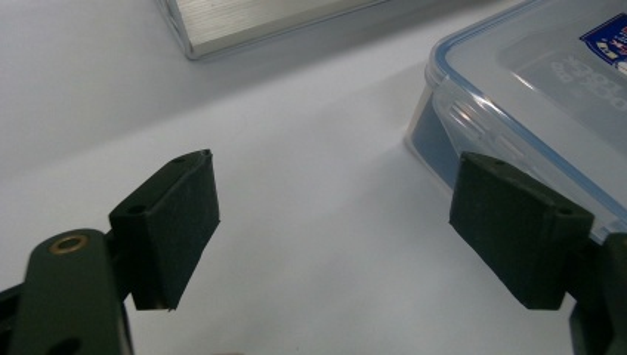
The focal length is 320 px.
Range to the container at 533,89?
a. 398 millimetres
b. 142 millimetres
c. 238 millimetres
b

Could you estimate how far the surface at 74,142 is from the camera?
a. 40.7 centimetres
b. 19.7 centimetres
b

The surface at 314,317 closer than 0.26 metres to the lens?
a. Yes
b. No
a

